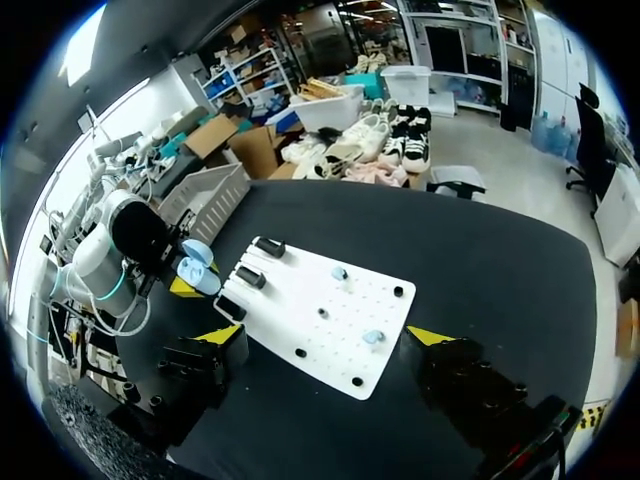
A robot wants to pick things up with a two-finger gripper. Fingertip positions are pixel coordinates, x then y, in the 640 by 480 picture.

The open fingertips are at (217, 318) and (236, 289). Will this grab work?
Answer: Yes

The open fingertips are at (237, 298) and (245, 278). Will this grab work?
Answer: No

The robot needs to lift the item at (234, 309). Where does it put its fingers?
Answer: [[227, 320], [240, 298]]

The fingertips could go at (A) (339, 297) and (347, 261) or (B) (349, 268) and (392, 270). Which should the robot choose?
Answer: A

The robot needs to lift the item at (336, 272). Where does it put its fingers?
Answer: [[329, 279], [354, 279]]

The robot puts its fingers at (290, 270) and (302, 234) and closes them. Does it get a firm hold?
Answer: No

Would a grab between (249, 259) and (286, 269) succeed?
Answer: No

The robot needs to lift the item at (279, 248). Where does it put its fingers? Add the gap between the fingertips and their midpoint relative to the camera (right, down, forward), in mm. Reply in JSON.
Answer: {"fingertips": [[262, 267], [285, 236]], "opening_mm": 67, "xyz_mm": [-85, 1, 350]}

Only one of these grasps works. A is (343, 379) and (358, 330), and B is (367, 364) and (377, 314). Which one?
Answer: B

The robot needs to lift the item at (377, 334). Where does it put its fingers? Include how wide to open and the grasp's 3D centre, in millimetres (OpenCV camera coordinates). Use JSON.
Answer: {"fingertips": [[368, 327], [382, 352]], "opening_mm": 35, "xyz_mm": [59, 102, 223]}

